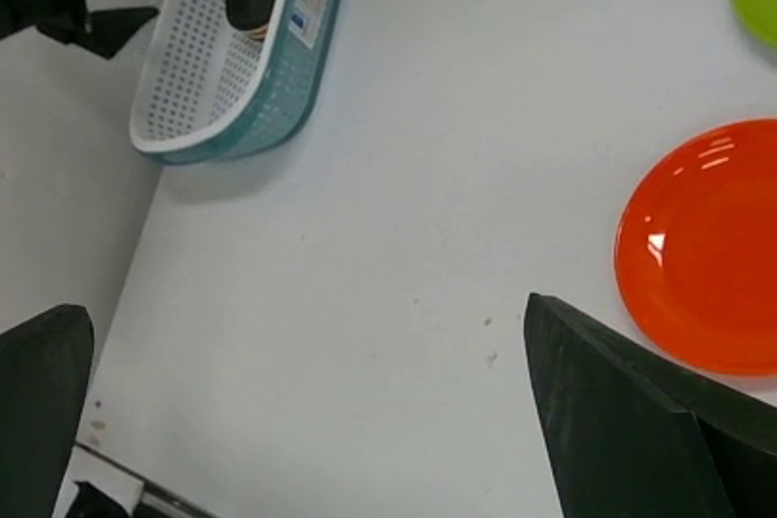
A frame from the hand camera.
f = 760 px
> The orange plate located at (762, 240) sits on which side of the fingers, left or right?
right
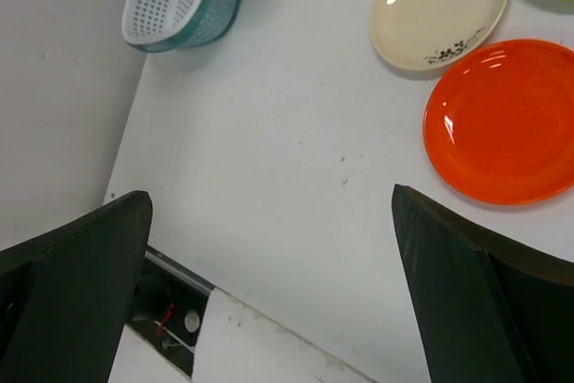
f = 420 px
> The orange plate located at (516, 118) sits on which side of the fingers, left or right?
right
